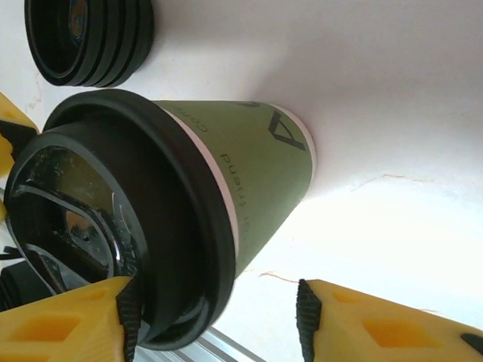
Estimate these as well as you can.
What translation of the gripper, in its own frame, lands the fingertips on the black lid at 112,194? 3.0cm to the left, 2.2cm up and 1.6cm forward
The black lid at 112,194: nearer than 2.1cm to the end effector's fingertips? no
